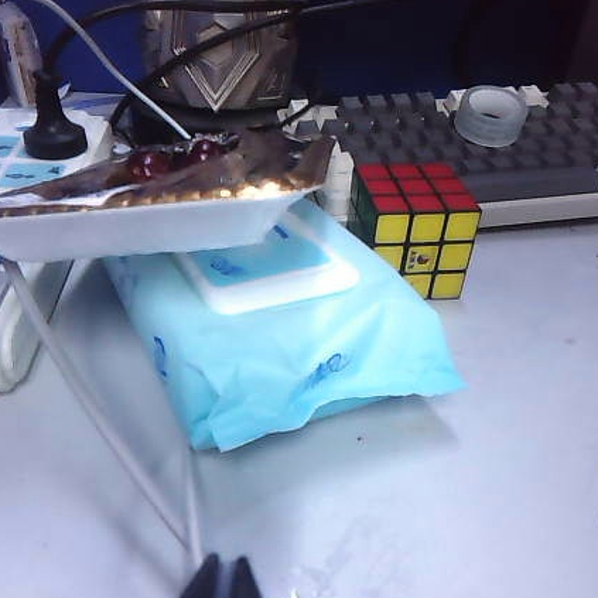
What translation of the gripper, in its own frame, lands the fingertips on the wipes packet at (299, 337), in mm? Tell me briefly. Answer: Go 12 millimeters right, 53 millimeters down and 148 millimeters forward.
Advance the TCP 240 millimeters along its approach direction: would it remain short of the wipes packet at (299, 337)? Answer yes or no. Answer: No.
